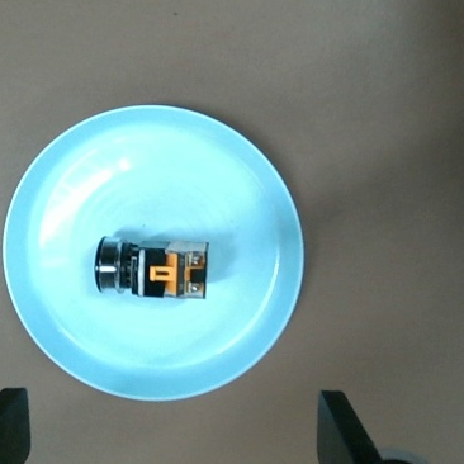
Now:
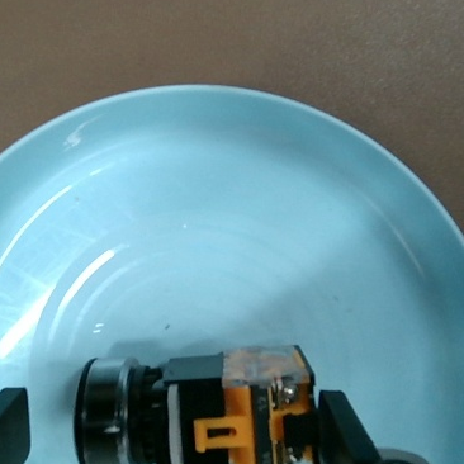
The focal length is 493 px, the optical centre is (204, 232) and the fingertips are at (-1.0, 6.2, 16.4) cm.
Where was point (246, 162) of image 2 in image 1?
[194, 146]
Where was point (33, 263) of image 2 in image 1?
[76, 183]
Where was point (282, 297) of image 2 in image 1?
[203, 217]
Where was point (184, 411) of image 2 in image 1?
[146, 262]
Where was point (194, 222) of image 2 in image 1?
[163, 173]
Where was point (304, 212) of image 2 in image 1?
[221, 176]
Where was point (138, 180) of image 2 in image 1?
[136, 148]
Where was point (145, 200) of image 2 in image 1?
[138, 158]
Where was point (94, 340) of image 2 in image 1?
[105, 227]
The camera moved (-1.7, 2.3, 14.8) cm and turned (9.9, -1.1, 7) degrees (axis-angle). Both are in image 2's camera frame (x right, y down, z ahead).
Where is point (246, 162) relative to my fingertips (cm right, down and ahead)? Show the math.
Same point in image 1: (194, 146)
Lens distortion: small
With the camera's turn undone = (194, 146) rotated by (-9.9, 1.1, -7) degrees = (198, 233)
Shift in y = 233 - 162 = 71 px
Pixels from centre = 233 - 232 = 1 px
Depth = (focal length × move down - pixels from centre × move ahead) / shift = (493 × 2.3 - 1 × 14.8) / 71 = (1133.9 - 14.8) / 71 = 1119.1 / 71 = 15.8 cm
Right of the camera = (x - centre x) × depth / focal length = (246 - 204) × 15.8 / 493 = 1.3 cm
Down from the camera = (y - centre y) × depth / focal length = (162 - 232) × 15.8 / 493 = -2.2 cm
Offset = (right, down, depth) - fingertips = (1.3, -2.2, 15.8) - (-1.0, 6.2, 16.4) = (2.3, -8.4, -0.6) cm
Between the fingers? no
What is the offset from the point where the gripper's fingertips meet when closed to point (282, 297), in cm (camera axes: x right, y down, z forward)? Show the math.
Same point in image 1: (203, 217)
Lens distortion: small
With the camera's turn undone = (203, 217) rotated by (-9.9, 1.1, -7) degrees = (216, 302)
Shift in x = 216 - 282 = -66 px
Pixels from centre = 216 - 204 = 12 px
Depth = (focal length × move right - pixels from centre × move ahead) / shift = (493 × (-1.7) - 12 × 14.8) / (-66) = (-838.1 - 177.6) / (-66) = -1015.7 / (-66) = 15.4 cm
Right of the camera = (x - centre x) × depth / focal length = (282 - 204) × 15.4 / 493 = 2.4 cm
Down from the camera = (y - centre y) × depth / focal length = (297 - 232) × 15.4 / 493 = 2.0 cm
Offset = (right, down, depth) - fingertips = (2.4, 2.0, 15.4) - (-1.0, 6.2, 16.4) = (3.4, -4.2, -1.0) cm
Between the fingers? no
